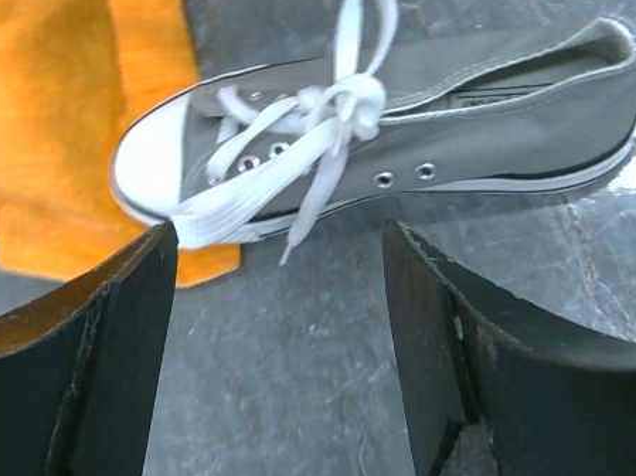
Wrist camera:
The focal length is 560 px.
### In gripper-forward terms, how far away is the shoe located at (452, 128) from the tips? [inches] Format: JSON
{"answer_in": 2.5}

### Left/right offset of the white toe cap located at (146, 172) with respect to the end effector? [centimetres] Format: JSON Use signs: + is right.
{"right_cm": -6.9}

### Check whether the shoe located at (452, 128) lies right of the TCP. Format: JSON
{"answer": true}

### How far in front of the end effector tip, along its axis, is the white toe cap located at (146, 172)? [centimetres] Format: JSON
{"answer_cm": 9.7}

